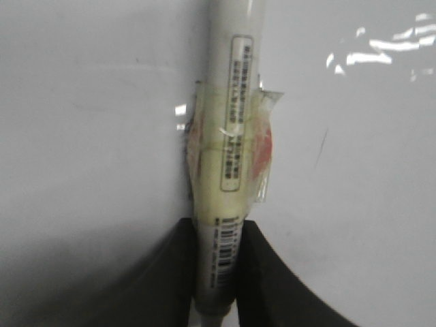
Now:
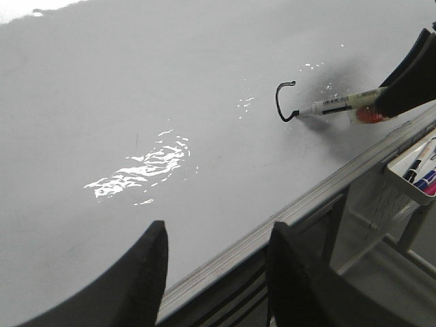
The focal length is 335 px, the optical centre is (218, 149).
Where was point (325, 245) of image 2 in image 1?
out of view
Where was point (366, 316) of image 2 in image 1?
on the gripper
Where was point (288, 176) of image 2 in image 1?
out of view
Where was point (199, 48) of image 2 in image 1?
out of view
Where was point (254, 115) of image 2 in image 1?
out of view
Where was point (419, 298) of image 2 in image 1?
out of view
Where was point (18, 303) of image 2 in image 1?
out of view
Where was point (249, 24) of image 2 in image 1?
out of view
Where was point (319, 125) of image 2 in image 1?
out of view
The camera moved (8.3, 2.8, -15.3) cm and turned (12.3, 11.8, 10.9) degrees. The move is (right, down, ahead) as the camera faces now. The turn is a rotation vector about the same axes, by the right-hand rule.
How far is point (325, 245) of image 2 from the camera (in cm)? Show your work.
In image 1: out of view, so can't triangulate
Depth: about 60.6 cm
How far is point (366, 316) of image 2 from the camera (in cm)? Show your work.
In image 1: it moves with the camera, so can't triangulate
Depth: about 6.5 cm
